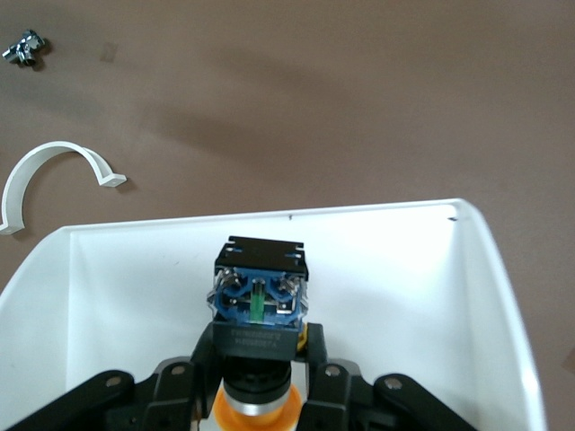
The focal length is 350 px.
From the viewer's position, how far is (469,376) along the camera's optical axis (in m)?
0.188

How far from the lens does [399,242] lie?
194 millimetres

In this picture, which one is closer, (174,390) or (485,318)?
(174,390)

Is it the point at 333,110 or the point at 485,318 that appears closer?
the point at 485,318

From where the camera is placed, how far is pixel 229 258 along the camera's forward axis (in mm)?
131

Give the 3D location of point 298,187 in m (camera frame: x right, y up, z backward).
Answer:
(0.011, 0.037, -0.429)

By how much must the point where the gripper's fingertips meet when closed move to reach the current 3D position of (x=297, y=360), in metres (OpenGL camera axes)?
(0.014, 0.004, 0.030)

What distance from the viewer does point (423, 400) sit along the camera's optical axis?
0.330 ft

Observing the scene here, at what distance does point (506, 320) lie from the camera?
0.219 meters

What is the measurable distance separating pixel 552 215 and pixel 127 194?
1.697 feet

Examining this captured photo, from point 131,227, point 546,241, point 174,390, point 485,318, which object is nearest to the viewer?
point 174,390

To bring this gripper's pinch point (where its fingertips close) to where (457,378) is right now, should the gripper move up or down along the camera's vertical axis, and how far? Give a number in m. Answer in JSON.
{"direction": "down", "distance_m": 0.029}

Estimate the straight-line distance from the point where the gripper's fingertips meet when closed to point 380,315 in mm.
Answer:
73

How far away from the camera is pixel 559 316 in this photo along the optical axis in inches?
14.25

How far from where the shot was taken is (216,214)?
44.6 centimetres

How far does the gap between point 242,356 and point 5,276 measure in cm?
53.2

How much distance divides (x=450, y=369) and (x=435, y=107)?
31.7 cm

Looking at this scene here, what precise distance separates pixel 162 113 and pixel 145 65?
0.259 ft

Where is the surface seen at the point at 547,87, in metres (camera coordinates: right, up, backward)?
(0.290, 0.146, -0.388)

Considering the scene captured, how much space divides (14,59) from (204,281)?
55.4cm

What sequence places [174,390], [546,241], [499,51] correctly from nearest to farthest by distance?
[174,390], [546,241], [499,51]

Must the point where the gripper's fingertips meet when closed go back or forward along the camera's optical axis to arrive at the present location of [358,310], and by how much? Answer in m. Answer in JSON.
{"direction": "forward", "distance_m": 0.040}

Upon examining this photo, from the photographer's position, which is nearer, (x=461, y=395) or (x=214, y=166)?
(x=461, y=395)

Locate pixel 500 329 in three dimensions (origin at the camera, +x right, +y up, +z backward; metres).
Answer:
(0.114, -0.061, -0.185)

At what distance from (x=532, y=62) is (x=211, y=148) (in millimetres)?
395

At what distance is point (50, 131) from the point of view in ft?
1.669

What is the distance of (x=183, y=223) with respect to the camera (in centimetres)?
22.4
